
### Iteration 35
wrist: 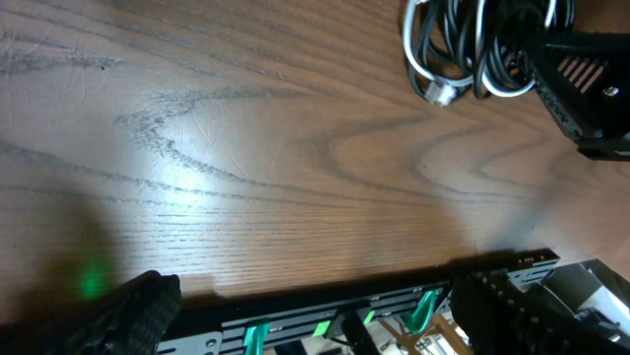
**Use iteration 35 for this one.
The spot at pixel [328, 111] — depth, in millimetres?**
220

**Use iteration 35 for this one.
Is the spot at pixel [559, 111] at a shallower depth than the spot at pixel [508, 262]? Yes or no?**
Yes.


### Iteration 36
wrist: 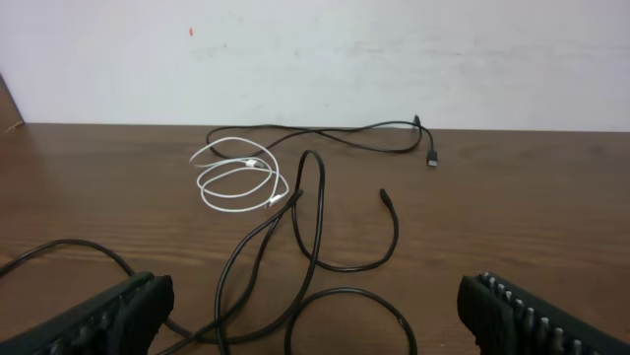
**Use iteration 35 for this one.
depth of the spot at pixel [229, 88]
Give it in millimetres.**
184

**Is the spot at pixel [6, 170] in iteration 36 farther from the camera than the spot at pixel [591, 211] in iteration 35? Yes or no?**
No.


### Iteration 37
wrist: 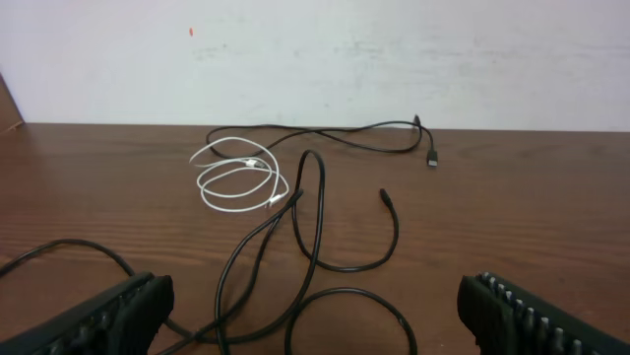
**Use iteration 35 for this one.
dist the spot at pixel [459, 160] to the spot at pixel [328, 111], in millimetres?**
163

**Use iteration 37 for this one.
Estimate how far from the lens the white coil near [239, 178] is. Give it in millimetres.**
456

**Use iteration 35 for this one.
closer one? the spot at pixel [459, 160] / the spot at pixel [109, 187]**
spot at pixel [109, 187]

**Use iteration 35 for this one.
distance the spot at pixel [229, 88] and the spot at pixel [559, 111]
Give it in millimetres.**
221

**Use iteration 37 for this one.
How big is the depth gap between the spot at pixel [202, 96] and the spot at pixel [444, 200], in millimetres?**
169

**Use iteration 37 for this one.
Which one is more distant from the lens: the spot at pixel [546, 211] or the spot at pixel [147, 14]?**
spot at pixel [147, 14]

